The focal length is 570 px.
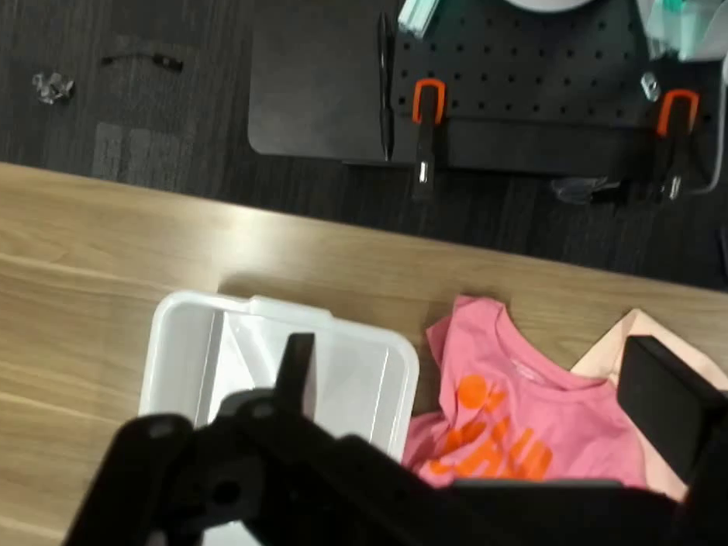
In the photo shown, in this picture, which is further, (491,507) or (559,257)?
(559,257)

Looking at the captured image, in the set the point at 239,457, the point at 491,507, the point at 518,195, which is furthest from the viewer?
the point at 518,195

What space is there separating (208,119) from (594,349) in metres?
1.17

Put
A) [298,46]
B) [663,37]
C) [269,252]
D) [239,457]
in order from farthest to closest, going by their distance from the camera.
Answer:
[269,252] > [298,46] > [663,37] > [239,457]

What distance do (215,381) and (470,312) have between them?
311mm

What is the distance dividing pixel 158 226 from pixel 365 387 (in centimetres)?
30.9

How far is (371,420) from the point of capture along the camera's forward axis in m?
0.66

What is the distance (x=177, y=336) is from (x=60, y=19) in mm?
1306

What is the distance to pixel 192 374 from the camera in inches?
24.26

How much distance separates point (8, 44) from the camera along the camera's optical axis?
1.50 metres

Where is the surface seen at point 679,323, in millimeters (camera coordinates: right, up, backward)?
(335, -54, -605)

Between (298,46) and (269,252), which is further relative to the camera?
(269,252)

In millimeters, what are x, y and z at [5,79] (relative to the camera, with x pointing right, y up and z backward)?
(-955, 515, -1516)

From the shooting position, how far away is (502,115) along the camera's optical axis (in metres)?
0.58

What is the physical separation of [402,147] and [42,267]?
463 millimetres

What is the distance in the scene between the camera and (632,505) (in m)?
0.09

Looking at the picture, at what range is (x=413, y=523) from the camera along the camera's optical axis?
0.08m

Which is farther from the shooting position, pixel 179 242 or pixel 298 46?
pixel 179 242

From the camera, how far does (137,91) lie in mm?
1474

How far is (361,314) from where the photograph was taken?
2.132ft

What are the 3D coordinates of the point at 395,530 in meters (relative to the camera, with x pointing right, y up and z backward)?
(0.004, -0.035, -0.078)

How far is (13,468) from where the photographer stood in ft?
2.39

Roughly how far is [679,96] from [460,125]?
0.21 m
